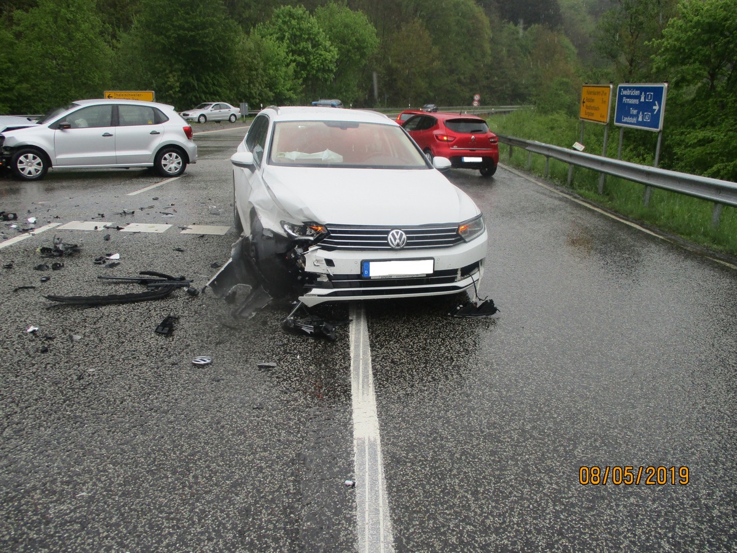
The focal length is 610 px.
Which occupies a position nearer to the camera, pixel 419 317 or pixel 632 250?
pixel 419 317

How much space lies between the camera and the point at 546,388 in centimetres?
401

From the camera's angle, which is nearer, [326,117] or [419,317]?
[419,317]

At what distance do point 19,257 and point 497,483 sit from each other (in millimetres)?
6298

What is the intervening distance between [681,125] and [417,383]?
27.2 m

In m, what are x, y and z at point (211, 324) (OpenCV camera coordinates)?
(-1.29, 0.39, 5.04)

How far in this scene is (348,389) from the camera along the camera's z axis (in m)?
3.97

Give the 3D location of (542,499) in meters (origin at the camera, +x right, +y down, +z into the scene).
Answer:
(0.81, 1.04, 2.87)

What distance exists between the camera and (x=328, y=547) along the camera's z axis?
2.52 meters

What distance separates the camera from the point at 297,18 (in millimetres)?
77625

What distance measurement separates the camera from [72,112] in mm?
13016

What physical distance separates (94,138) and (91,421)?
442 inches

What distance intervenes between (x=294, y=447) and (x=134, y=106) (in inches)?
482

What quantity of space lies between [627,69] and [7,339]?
4540 cm

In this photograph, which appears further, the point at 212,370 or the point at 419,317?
the point at 419,317

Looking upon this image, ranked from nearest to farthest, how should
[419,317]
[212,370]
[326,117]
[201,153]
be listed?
[212,370] → [419,317] → [326,117] → [201,153]

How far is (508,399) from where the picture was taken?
3852 millimetres

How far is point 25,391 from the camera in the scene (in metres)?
3.83

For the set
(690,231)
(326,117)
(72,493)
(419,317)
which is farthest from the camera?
(690,231)

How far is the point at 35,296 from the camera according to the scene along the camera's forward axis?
5660 millimetres

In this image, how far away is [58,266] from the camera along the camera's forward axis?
6.61 metres

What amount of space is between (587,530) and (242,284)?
3740mm

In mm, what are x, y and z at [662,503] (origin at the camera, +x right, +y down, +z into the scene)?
(1380, 1066, 2889)
